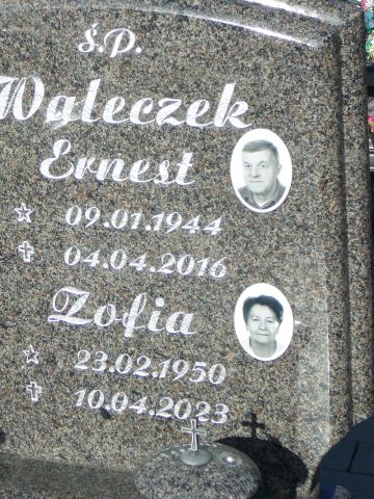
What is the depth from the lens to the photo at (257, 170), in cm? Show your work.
Opposite edges: (261, 128), (261, 213)
Real size across the line of sight ≈ 14.5 cm
Apparent size = 213 - 128 = 85 px
Focal length ≈ 1170 px
Distance = focal length × real size / apparent size = 1170 × 14.5 / 85 = 199.6 cm
